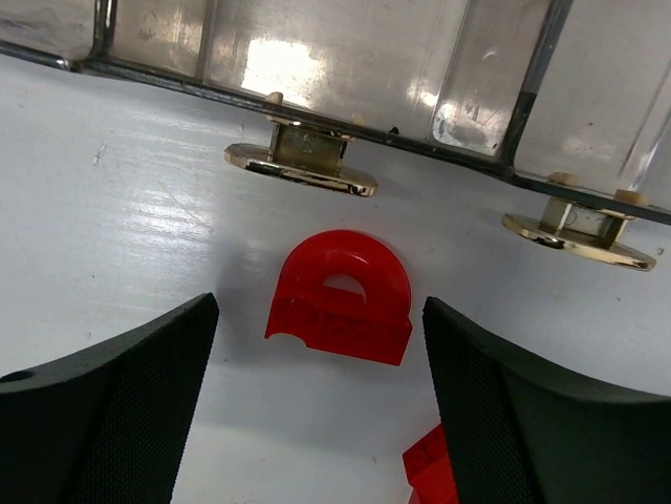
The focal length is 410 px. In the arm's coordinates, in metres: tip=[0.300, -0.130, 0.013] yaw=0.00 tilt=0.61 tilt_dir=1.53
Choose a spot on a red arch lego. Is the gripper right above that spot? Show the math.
Red arch lego: at (341, 299)
Going straight down, the gripper lands at: (317, 303)
Offset right in the image ~ 0.008 m
Offset up in the image ~ 0.002 m
Image right, in the arm's axes = (cos(yaw), sin(yaw)) = (cos(0.00), sin(0.00)) = (1.000, 0.000)
Image up, in the arm's axes = (-sin(yaw), cos(yaw)) = (0.000, 1.000)
Move = offset right * image right + offset up * image up = 0.008 * (1.000, 0.000) + 0.002 * (0.000, 1.000) = (0.008, 0.002) m
New position = tip + move = (0.300, -0.130) + (0.008, 0.002) = (0.308, -0.128) m
Length of the move = sqrt(0.008**2 + 0.002**2) = 0.008 m
Lined up (within 0.02 m)? 0.008 < 0.02, so yes
